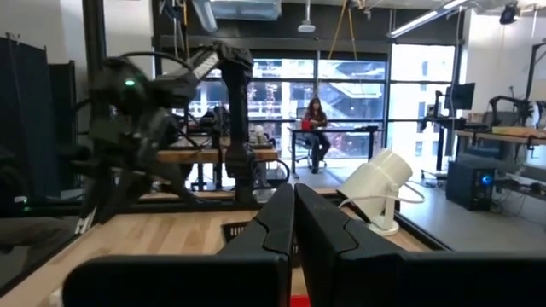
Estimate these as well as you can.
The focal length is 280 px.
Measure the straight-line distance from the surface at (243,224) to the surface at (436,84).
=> Approximately 5.19 m.
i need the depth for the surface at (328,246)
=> Approximately 0.07 m.
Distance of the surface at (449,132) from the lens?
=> Approximately 3.76 m.
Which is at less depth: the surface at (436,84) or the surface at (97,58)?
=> The surface at (97,58).
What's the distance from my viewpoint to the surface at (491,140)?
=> Approximately 3.39 m.
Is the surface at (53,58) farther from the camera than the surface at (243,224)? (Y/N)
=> Y.
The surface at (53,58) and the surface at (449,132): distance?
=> Approximately 5.11 m.
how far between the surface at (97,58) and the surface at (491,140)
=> Approximately 4.16 m.
